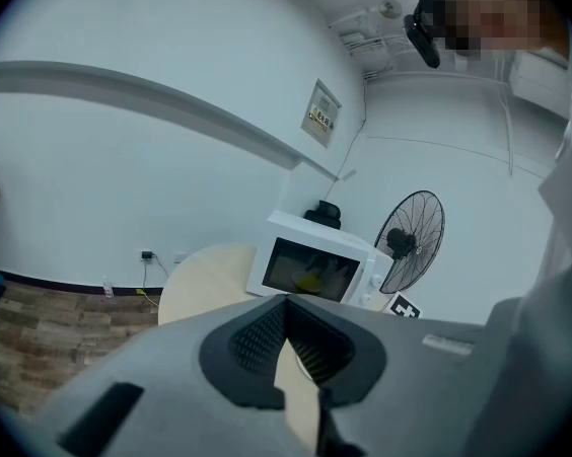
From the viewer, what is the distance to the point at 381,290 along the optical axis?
1042 mm

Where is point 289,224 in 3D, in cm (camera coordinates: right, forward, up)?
(1.1, 45.2, 1.2)

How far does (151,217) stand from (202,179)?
440 mm

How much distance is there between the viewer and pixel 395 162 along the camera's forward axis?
4.475 feet

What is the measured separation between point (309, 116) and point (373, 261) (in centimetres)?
136.3

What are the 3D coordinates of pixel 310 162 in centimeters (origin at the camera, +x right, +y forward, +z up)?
(24.9, 143.5, 65.5)

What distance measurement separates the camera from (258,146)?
1140 millimetres

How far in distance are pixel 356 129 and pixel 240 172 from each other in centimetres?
159.4

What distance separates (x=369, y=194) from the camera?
155.4 cm

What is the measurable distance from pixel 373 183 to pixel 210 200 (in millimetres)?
1630

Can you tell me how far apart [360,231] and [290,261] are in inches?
55.96

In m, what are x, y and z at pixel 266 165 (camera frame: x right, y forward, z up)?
(-0.171, 1.258, 0.547)

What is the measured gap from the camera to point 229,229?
1260mm

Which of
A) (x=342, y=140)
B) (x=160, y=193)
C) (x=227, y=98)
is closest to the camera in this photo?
(x=227, y=98)

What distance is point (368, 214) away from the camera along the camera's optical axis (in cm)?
155.6

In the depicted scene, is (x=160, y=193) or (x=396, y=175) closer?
(x=160, y=193)

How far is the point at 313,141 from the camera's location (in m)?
1.298

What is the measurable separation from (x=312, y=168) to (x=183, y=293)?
150.0 cm

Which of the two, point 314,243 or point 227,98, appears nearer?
point 314,243

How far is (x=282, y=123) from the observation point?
1030mm

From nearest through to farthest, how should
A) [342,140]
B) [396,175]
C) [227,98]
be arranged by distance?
[227,98], [396,175], [342,140]

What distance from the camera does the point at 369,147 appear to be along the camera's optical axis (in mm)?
1559

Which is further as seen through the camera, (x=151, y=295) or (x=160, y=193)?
(x=151, y=295)
